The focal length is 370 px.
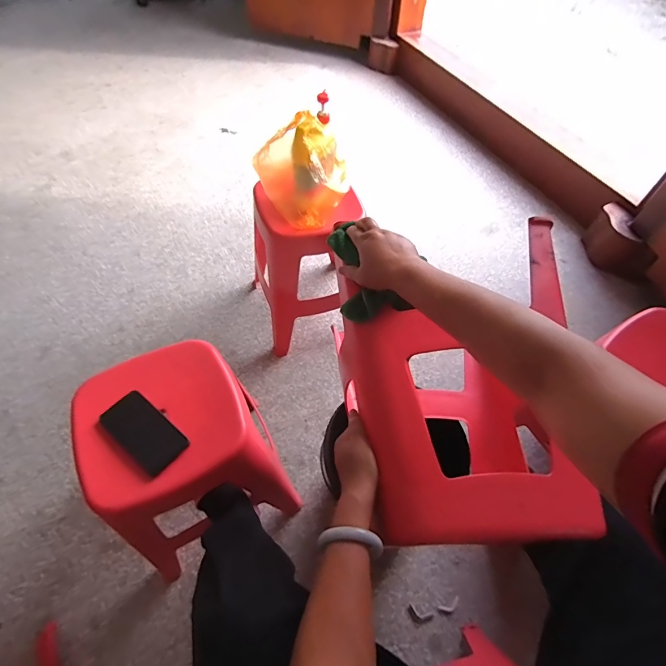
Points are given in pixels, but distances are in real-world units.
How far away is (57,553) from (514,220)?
6.702 ft

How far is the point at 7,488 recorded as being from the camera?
101.2 cm

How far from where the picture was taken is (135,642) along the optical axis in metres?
0.862

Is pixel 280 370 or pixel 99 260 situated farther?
pixel 99 260

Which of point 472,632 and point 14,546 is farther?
point 14,546

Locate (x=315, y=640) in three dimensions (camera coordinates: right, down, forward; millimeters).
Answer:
(-17, 286, 345)

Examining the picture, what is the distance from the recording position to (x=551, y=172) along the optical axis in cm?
176.8

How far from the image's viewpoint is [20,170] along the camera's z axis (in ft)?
5.729

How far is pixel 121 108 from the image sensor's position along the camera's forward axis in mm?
2084

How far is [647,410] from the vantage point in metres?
0.249

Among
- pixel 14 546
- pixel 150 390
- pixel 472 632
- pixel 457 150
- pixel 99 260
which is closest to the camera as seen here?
pixel 150 390

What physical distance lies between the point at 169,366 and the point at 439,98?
232.2 centimetres

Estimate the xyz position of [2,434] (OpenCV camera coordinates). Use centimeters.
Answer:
(-94.1, 28.9, 106.0)

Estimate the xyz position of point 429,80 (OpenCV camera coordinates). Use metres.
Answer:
(0.601, -1.565, 2.308)

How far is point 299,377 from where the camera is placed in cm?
123.7

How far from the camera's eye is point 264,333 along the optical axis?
1.318 m

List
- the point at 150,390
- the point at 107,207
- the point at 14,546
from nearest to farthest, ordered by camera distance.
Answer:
the point at 150,390 < the point at 14,546 < the point at 107,207

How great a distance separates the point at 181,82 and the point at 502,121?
1.883 meters

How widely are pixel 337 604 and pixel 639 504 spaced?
0.935 feet

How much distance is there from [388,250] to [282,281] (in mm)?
622

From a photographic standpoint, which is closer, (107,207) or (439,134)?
(107,207)

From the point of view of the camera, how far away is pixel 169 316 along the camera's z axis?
4.432 ft

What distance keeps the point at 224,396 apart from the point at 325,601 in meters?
0.411
